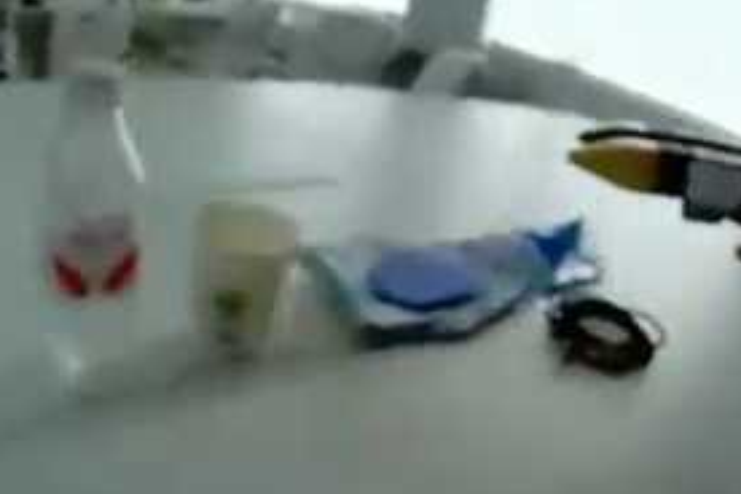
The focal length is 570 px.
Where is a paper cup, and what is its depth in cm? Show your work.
Pixel: (245, 242)
Edges: (212, 340), (258, 205)
Size in pixels = sqrt((258 - 212)^2 + (340 - 205)^2) = 143 px
Actual size ≈ 9.1 cm
Depth = focal length * actual size / size in pixels = 570 * 9.1 / 143 = 36.3 cm
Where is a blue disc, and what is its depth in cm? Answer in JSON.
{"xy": [406, 277], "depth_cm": 47.3}
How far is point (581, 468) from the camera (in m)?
0.326
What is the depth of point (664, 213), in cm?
98.4
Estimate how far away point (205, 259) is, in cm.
33.2
